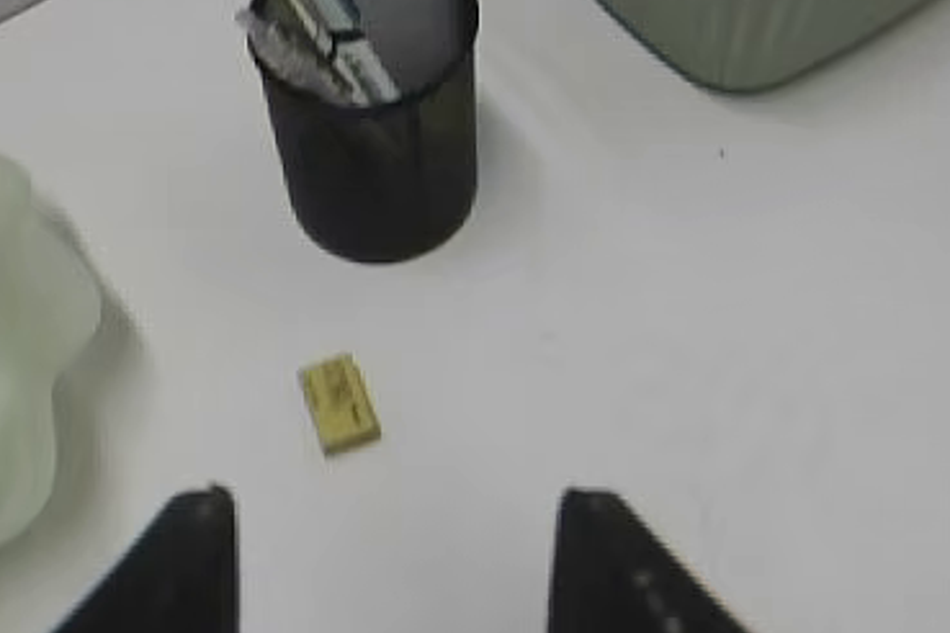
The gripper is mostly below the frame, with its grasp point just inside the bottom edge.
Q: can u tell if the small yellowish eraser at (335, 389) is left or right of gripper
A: left
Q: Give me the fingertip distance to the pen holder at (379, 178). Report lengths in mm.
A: 336 millimeters
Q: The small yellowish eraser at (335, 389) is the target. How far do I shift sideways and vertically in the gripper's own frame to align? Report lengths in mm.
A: left 14 millimeters; down 138 millimeters
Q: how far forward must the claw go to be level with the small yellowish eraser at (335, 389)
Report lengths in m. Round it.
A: 0.31 meters
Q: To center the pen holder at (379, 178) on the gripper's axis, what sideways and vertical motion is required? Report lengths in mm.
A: right 2 millimeters; down 65 millimeters
